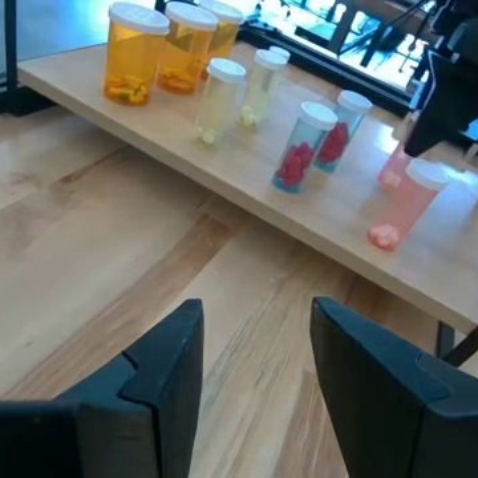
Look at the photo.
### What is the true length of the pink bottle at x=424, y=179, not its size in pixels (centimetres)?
About 6.4 centimetres.

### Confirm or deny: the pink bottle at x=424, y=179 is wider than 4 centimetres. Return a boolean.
False

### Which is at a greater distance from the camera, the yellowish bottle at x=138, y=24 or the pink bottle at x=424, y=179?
The yellowish bottle.

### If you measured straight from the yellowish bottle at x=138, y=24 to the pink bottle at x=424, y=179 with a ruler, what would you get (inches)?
About 8.6 inches.

